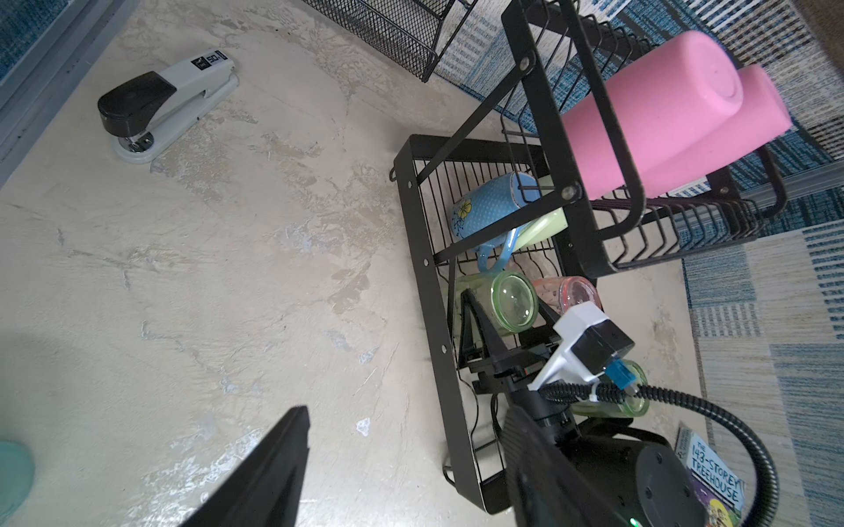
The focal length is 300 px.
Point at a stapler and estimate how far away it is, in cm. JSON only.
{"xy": [156, 105], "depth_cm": 28.2}
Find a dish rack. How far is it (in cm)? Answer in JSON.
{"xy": [578, 50], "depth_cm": 18.4}
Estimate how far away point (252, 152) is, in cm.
35.8
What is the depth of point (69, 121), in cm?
29.2
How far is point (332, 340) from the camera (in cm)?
34.1
